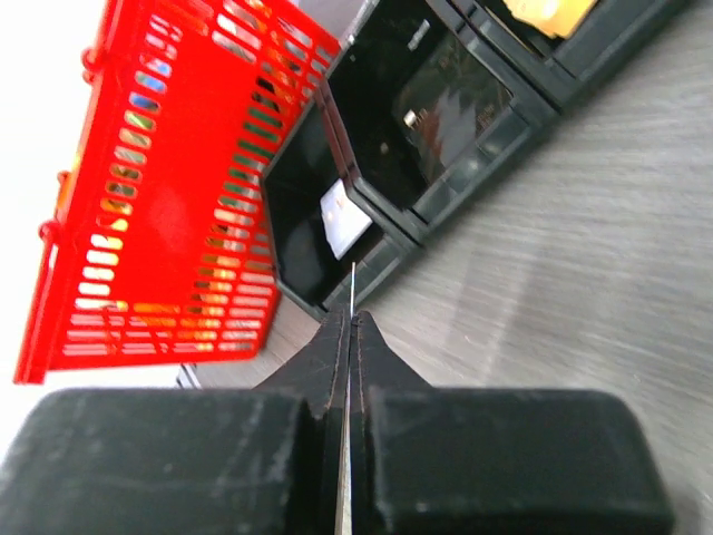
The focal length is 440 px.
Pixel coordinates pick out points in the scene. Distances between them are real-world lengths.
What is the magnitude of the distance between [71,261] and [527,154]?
0.371 meters

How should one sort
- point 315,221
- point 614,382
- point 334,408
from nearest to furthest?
point 334,408
point 614,382
point 315,221

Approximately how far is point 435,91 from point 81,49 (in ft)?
1.755

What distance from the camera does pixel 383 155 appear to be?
0.375 metres

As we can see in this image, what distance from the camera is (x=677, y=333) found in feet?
0.661

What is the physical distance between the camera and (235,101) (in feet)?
1.350

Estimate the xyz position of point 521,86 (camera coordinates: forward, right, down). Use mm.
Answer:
(238, 90, -99)

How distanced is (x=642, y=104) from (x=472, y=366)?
0.182 m

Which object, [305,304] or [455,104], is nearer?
[455,104]

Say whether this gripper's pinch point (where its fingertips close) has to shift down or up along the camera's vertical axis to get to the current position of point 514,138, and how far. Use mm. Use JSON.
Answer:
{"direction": "up", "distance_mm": 93}

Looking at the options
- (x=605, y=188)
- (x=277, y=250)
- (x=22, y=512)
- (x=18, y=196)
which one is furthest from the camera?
(x=18, y=196)

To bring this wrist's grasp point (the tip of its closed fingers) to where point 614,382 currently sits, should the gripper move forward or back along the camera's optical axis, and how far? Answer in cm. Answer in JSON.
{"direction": "forward", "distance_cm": 6.9}

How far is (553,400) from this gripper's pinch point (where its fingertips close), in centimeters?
11.7

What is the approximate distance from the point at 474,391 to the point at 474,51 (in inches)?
9.79

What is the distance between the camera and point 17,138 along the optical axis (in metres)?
0.585

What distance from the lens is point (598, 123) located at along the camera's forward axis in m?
0.253

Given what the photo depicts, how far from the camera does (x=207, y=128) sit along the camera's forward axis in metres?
0.404

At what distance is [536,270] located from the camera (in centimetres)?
26.6

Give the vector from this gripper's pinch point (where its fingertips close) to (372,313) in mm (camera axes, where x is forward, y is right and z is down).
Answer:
(233, 15, 23)

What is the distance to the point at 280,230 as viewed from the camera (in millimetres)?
406

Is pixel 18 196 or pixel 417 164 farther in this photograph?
pixel 18 196

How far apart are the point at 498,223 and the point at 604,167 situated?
2.85 inches

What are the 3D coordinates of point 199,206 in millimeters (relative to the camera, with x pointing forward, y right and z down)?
(426, -155, -59)

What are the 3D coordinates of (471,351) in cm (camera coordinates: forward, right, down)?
(29.2, 7.6, 5.7)

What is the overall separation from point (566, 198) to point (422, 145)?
13.4 centimetres

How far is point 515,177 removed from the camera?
293 millimetres
